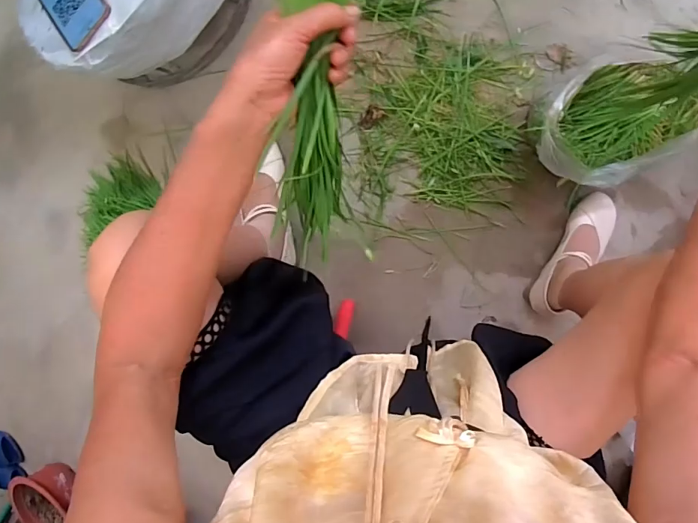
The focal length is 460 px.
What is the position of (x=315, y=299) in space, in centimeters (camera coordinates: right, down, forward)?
(-4.1, 4.6, 57.0)

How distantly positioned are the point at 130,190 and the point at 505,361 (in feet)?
2.389

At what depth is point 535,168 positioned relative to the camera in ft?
2.512

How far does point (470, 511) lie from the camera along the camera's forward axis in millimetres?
226

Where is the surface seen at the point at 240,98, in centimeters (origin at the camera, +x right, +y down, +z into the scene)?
(-7.6, -10.7, 28.9)

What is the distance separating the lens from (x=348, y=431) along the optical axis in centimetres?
30.5

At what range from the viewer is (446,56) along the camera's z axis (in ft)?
2.415

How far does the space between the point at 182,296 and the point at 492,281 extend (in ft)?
2.070

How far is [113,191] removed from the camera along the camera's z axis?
31.86 inches

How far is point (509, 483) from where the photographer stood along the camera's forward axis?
0.252m

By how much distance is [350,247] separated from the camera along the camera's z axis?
33.73 inches

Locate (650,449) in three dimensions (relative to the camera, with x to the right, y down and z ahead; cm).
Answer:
(19.6, 12.5, 24.0)

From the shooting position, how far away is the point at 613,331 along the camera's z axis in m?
0.378

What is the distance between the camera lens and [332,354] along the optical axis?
0.521 m

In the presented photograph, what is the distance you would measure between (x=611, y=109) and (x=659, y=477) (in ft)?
2.038
